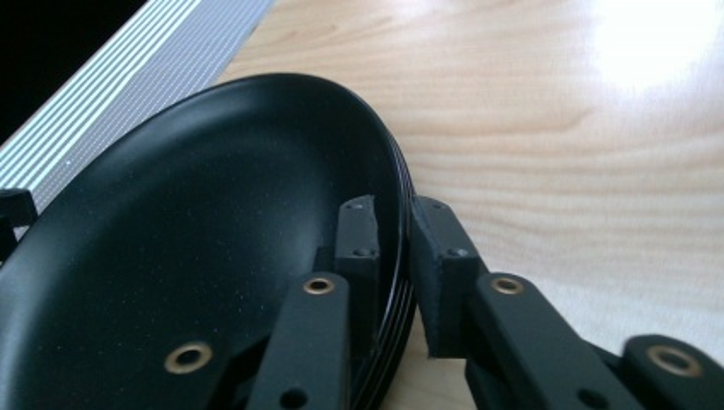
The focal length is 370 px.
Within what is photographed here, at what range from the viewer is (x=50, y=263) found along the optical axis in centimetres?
19.3

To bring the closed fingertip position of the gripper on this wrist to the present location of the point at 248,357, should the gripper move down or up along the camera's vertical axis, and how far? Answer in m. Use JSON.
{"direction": "down", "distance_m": 0.017}

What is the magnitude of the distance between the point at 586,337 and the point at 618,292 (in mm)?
19

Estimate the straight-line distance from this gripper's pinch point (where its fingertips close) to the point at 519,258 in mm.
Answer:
62

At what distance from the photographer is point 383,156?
13.5 centimetres

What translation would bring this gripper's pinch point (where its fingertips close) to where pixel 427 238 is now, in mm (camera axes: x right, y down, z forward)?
(6, -1, -29)

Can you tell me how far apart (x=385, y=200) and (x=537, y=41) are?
0.148m

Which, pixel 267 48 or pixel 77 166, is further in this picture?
pixel 77 166

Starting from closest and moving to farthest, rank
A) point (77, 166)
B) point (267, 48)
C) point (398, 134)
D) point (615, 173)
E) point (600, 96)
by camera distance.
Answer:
point (615, 173) < point (600, 96) < point (398, 134) < point (267, 48) < point (77, 166)

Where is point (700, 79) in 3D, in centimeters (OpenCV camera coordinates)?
(14.4, -5.3, 15.5)

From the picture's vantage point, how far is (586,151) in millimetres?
157

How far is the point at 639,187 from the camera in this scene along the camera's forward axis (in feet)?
0.463

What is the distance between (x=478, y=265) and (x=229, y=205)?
14.5 centimetres

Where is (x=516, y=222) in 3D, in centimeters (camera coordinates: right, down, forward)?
(6.4, 0.7, 15.1)

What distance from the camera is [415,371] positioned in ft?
0.443

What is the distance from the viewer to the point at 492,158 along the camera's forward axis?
0.567 ft

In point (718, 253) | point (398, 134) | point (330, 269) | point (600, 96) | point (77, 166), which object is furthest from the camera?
point (77, 166)

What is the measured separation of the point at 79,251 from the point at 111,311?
0.046 meters

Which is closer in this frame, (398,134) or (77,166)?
(398,134)

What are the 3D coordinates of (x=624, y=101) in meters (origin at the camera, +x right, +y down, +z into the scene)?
(0.117, -0.046, 0.163)

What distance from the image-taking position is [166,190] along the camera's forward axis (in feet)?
0.680

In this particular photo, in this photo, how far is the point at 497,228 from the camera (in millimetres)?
154

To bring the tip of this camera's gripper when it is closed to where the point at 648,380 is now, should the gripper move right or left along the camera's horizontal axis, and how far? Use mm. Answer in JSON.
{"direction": "right", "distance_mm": 32}

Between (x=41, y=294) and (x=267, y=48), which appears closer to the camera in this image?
(x=41, y=294)

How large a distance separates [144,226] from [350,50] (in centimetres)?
18.0

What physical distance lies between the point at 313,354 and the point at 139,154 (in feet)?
0.686

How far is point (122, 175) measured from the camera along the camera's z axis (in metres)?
0.214
